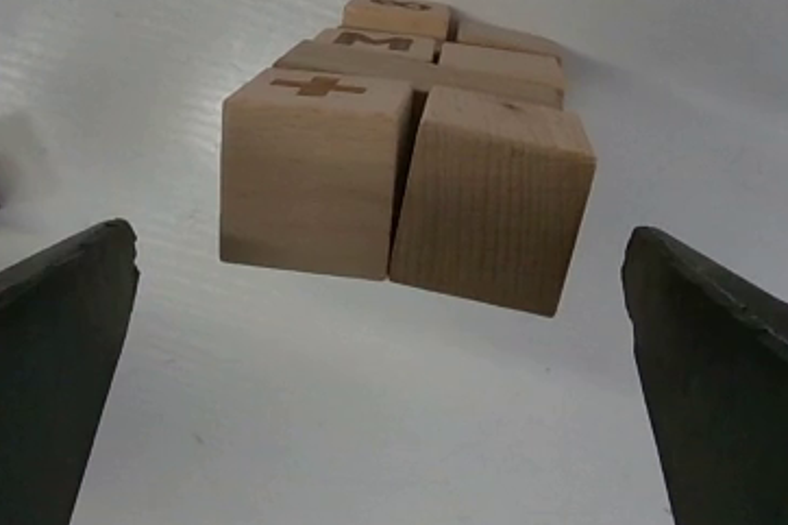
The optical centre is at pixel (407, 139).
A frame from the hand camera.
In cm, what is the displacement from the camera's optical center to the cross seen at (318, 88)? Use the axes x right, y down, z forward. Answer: (-1.6, -0.9, 15.3)
